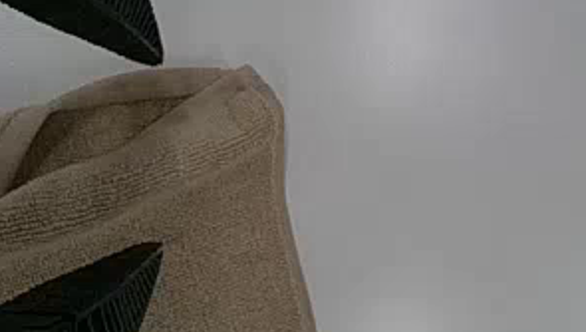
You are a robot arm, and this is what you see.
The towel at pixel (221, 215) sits 24 cm from the camera.
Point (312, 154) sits 27 cm from the camera.
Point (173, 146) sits 23 cm from the camera.
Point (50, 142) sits 22 cm from the camera.
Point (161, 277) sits 23 cm from the camera.
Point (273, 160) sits 25 cm from the camera.
